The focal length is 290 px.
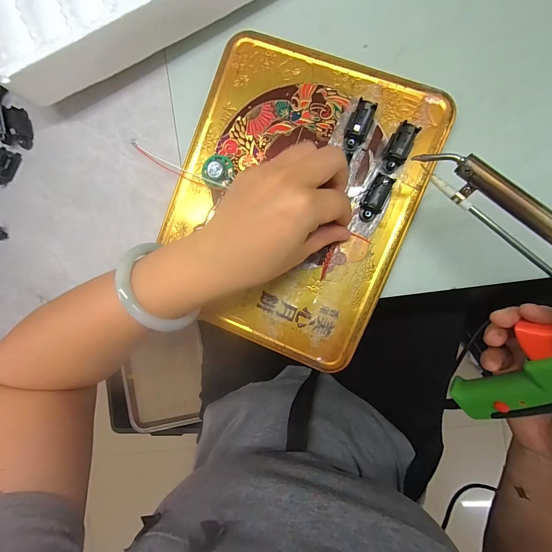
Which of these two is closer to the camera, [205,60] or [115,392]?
[205,60]

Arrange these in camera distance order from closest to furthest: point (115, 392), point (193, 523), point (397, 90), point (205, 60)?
1. point (193, 523)
2. point (397, 90)
3. point (205, 60)
4. point (115, 392)

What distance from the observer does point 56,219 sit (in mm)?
286

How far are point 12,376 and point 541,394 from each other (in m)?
0.361

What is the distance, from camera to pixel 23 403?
0.199 m

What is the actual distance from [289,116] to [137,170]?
14.8 cm

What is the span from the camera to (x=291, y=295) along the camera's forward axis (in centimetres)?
24.0

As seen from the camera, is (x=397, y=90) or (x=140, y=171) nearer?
(x=397, y=90)

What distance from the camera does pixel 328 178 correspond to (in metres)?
0.173

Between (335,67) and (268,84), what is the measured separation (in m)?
0.054

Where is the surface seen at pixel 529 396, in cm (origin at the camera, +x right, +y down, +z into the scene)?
(17.2, 8.1, 19.4)

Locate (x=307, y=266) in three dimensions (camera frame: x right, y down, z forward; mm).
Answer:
(26, -8, 238)

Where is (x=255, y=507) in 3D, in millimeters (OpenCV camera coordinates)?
(-16, 173, 215)

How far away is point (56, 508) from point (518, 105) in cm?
43.4

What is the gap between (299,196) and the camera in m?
0.165

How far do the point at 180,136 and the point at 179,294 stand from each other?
15.9 centimetres

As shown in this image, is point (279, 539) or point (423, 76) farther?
point (423, 76)

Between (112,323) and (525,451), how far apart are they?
13.77 inches

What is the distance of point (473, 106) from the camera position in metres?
0.229

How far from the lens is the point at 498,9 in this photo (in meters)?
0.224

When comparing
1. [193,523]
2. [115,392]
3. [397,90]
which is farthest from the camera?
[115,392]

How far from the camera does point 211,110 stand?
244 millimetres

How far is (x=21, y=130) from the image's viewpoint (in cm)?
27.6
